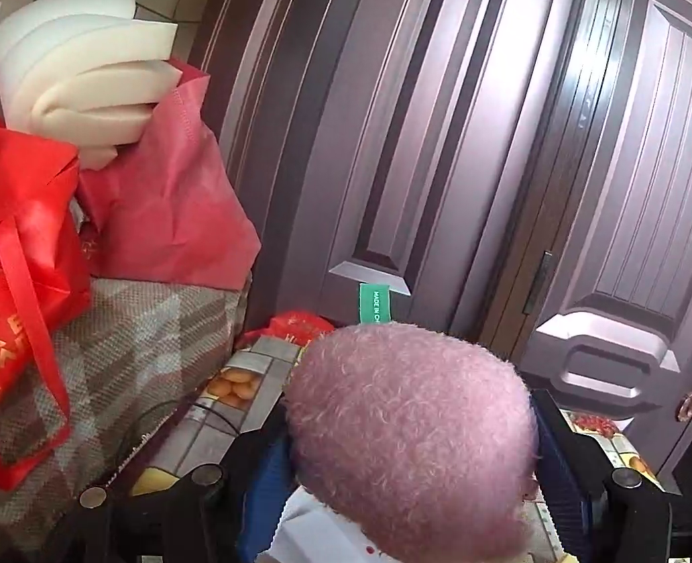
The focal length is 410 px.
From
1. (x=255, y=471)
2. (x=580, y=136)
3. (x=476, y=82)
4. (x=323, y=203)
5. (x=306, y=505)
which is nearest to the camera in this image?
(x=255, y=471)

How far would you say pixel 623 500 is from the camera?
0.055m

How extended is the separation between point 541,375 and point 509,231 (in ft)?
1.420

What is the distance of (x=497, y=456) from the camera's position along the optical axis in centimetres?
8.2

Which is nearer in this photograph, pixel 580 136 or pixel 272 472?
pixel 272 472

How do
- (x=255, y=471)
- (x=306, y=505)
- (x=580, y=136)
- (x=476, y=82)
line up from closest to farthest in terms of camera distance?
(x=255, y=471)
(x=306, y=505)
(x=580, y=136)
(x=476, y=82)

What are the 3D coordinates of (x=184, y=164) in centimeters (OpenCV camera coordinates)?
(-22.7, -16.0, 52.3)

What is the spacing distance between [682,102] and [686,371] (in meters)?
0.792

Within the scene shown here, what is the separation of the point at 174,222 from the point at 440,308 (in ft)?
2.198

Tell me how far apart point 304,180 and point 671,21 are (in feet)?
3.589

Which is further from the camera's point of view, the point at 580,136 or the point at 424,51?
the point at 424,51

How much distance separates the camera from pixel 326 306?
106.2cm

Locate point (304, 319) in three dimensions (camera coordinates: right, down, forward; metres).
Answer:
(-0.106, 0.094, 1.049)

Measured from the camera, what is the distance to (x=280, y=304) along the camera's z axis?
3.553 ft

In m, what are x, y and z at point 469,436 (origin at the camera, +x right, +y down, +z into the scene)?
(0.026, 0.034, 0.083)

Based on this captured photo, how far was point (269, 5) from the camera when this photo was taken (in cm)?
70.4

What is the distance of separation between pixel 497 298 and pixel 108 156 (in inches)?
30.96

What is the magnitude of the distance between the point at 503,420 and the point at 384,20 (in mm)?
1009

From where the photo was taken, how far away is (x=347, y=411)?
3.66 inches

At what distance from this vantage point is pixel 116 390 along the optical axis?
48.9cm

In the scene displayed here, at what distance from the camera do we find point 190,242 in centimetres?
58.5

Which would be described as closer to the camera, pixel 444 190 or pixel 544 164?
pixel 544 164

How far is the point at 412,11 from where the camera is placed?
0.831m
